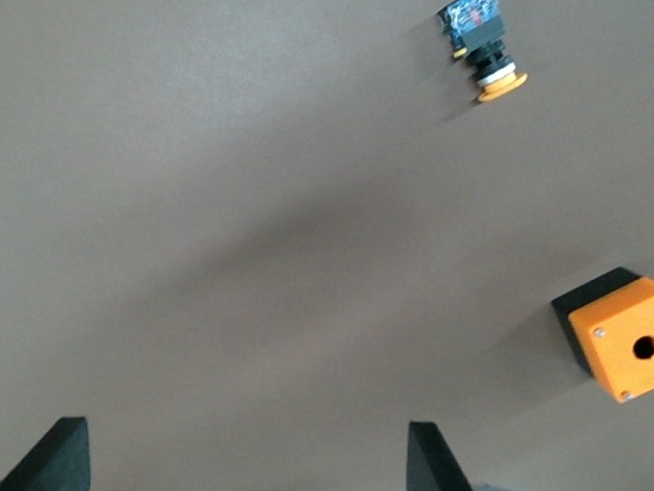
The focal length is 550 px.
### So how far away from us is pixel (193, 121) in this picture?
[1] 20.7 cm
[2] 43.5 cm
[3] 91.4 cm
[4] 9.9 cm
2

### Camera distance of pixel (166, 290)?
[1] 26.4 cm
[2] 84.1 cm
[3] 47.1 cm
3

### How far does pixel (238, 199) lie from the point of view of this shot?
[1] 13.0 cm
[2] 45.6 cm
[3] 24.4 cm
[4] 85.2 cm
2

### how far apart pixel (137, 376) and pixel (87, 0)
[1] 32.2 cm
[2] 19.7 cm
1

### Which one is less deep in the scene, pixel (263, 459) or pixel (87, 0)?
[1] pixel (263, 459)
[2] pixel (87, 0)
2

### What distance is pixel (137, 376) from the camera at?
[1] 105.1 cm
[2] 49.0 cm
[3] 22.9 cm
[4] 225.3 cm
2

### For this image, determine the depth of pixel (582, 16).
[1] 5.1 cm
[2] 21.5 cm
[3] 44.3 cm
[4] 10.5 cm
3

